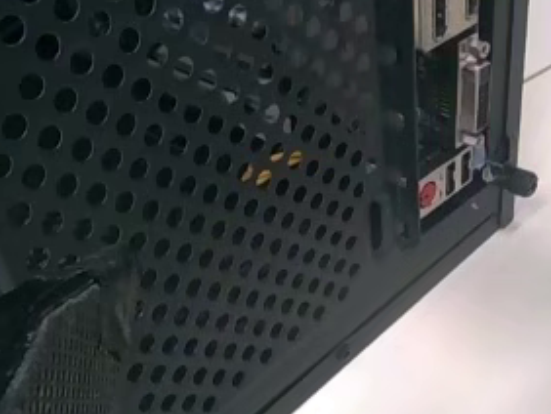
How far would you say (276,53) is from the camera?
0.566 feet

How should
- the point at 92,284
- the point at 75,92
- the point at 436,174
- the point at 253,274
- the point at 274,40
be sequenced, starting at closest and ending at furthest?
the point at 92,284
the point at 75,92
the point at 274,40
the point at 253,274
the point at 436,174

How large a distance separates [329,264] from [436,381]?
2.23 inches

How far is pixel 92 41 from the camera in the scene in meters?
0.139

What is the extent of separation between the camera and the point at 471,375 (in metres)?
0.238

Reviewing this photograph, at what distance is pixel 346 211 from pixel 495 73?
0.073 meters

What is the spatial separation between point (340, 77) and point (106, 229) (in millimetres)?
70

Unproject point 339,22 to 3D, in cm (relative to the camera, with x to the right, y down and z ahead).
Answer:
(1.5, -4.4, 18.2)

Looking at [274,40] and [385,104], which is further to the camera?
[385,104]

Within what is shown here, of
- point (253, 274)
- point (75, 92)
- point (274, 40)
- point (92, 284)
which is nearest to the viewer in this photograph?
point (92, 284)

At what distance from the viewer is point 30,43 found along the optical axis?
0.131m

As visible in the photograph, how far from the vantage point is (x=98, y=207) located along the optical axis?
0.504 ft

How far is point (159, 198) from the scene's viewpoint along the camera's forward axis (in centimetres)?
16.4

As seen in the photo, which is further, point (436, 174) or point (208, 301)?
point (436, 174)

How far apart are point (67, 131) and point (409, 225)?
5.00 inches

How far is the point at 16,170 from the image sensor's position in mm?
138

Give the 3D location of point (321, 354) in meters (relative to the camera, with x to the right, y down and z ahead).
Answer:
(0.014, 0.045, 0.232)

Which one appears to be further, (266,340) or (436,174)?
(436,174)

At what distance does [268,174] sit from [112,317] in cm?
9.8

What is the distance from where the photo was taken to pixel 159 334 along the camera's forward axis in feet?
0.586

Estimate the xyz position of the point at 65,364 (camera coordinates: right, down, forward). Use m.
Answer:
(-0.021, 0.016, 0.079)

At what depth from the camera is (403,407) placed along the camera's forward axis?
233 mm

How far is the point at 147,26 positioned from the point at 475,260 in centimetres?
17.4
